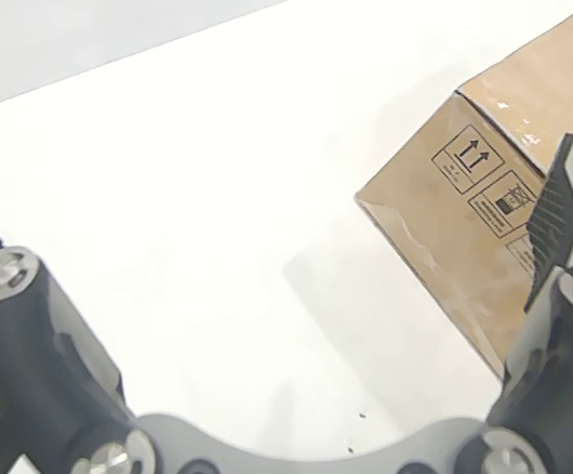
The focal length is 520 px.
Which is further off, the spot at pixel column 4, row 92 or the spot at pixel column 311, row 319? spot at pixel column 4, row 92
What's the depth to the spot at pixel column 444, row 124, in cm? 33.3
Not the pixel distance, the real one: how far is the spot at pixel column 70, row 11 from the spot at pixel column 444, row 124, in cm? 113.5
In terms of depth, which comes first from the camera: the spot at pixel column 264, row 153 or the spot at pixel column 538, row 155? spot at pixel column 538, row 155
Which object lies further away from the lens, the spot at pixel column 70, row 11 or the spot at pixel column 216, row 201? spot at pixel column 70, row 11
If you measured straight from the spot at pixel column 311, row 319 to the spot at pixel column 264, row 153 with a ruler, what would you get, in cm? 14.4
